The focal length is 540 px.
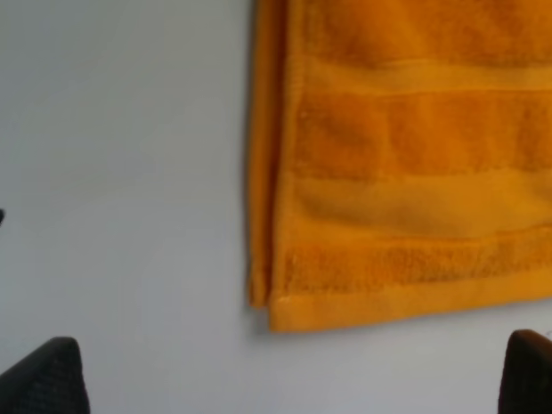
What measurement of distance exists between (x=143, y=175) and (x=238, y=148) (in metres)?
0.03

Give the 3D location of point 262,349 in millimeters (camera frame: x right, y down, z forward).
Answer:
(-6, 61, 231)

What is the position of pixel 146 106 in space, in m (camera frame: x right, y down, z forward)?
(-0.041, -0.032, 0.171)

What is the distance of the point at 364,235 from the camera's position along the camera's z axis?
216mm

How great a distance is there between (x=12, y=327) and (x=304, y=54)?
0.457 feet

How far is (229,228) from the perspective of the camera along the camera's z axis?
0.20 m

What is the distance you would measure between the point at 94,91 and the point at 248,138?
2.06 inches

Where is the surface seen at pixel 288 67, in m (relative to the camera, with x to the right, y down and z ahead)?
(0.004, -0.047, 0.184)

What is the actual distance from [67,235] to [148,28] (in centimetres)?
7.4

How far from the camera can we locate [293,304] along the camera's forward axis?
8.44 inches

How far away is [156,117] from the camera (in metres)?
0.17

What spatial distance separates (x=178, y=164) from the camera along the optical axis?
0.599ft

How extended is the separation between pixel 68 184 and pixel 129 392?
0.09m

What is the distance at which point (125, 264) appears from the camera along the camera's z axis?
19.5 centimetres

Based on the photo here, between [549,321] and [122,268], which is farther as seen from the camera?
[549,321]

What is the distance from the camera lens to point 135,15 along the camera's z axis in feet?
0.52

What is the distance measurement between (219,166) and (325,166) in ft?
0.13

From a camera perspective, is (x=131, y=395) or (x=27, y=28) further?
(x=131, y=395)

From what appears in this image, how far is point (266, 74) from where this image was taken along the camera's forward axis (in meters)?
0.18

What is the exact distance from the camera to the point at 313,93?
0.619ft
